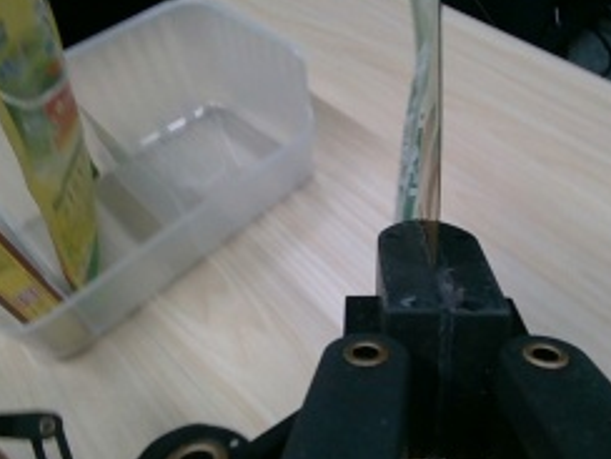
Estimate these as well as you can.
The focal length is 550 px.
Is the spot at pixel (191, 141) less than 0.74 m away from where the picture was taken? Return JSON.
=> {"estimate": true}
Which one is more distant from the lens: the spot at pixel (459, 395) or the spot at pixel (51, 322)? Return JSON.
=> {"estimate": "spot at pixel (51, 322)"}
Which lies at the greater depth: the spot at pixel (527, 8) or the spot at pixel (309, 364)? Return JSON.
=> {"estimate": "spot at pixel (527, 8)"}
